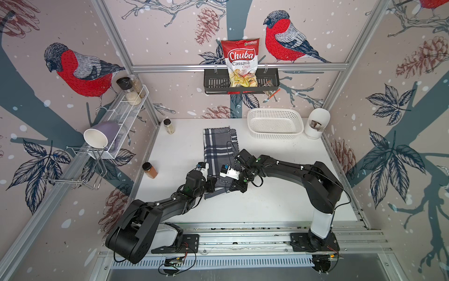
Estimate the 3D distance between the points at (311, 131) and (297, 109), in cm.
22.6
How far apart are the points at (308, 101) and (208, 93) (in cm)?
71.6
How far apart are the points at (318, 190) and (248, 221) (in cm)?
45.8
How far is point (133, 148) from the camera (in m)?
1.004
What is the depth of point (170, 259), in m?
0.726
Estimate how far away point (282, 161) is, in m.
0.615
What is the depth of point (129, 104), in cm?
87.0
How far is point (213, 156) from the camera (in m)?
1.029
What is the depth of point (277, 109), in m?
1.196
